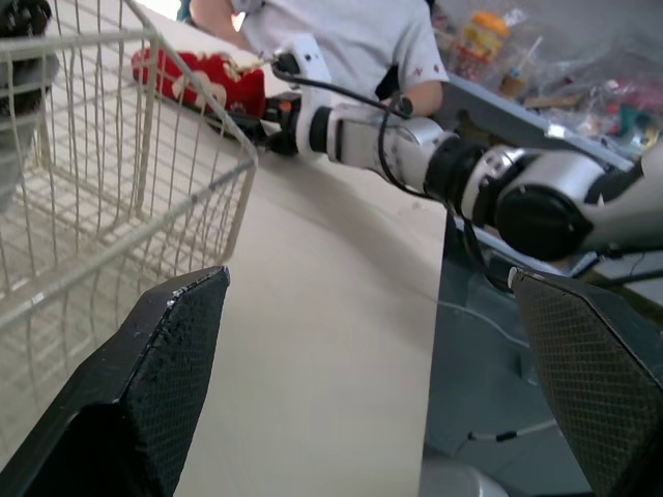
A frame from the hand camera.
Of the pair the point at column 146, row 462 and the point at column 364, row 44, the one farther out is the point at column 364, row 44.
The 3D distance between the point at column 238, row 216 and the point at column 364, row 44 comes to 0.919 m.
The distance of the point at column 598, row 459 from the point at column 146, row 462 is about 0.073 m.
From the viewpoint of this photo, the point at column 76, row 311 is 0.232 m away.
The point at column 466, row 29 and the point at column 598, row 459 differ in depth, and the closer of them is the point at column 598, row 459.
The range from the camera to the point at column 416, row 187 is 0.375 m.
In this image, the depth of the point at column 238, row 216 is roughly 0.232 m.
